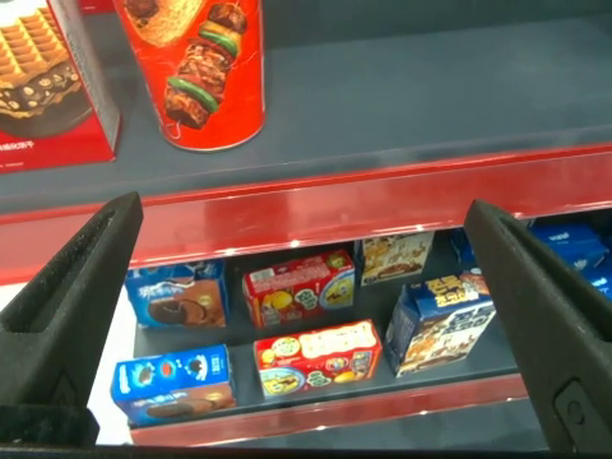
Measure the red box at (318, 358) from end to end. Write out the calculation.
True size ≈ 13.8 cm
Endpoints: (259, 370), (380, 346)
Apparent size = √((380 − 259)² + (370 − 346)²) = 123 px
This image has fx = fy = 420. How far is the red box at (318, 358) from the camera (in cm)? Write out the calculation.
Depth = focal length × true size / apparent size = 420 × 13.8 / 123 = 47.1 cm
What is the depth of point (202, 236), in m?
0.220
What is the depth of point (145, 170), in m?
0.219
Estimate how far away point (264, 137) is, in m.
0.233
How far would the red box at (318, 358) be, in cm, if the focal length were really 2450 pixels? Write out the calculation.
Depth = focal length × true size / apparent size = 2450 × 13.8 / 123 = 274.9 cm
